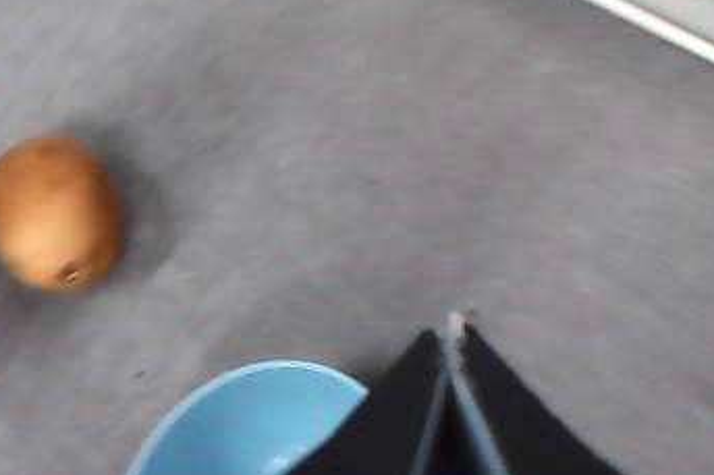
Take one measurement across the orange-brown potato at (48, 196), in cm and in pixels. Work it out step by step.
Real size ≈ 8.1 cm
Opposite edges: (32, 137), (75, 289)
Apparent size = sqrt((75 - 32)^2 + (289 - 137)^2) = 158 px
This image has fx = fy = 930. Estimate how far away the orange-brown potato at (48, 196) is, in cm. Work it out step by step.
Distance = focal length * real size / apparent size = 930 * 8.1 / 158 = 47.7 cm
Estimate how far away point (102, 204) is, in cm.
46.6
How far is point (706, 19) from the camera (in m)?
0.41
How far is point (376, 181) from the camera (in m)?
0.47
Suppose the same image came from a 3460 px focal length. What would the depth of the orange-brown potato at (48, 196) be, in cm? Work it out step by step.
Distance = focal length * real size / apparent size = 3460 * 8.1 / 158 = 177.4 cm
